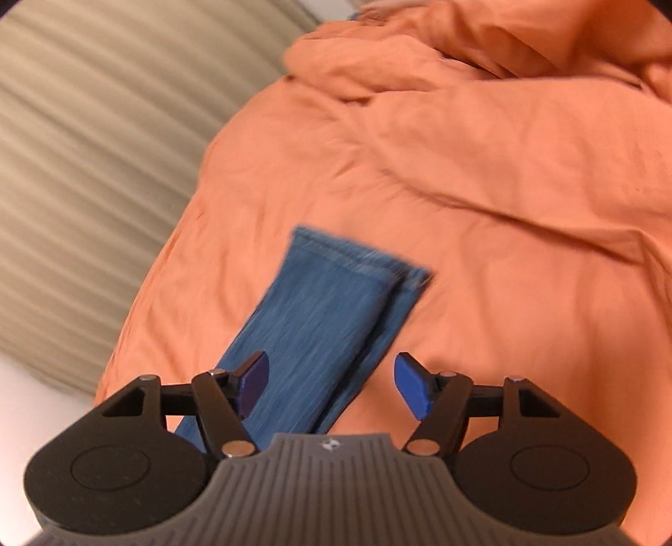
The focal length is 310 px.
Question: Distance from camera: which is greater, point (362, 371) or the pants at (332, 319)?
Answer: Comparing the pants at (332, 319) and point (362, 371), the more distant object is the pants at (332, 319).

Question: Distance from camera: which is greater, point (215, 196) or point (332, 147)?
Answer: Comparing point (332, 147) and point (215, 196), the more distant object is point (215, 196).

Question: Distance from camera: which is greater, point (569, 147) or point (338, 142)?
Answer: Comparing point (338, 142) and point (569, 147), the more distant object is point (338, 142).

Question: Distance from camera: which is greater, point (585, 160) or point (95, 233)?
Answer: Comparing point (95, 233) and point (585, 160), the more distant object is point (95, 233).

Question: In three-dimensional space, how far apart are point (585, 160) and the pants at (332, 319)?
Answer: Measured point to point, point (585, 160) and the pants at (332, 319) are 21.2 centimeters apart.

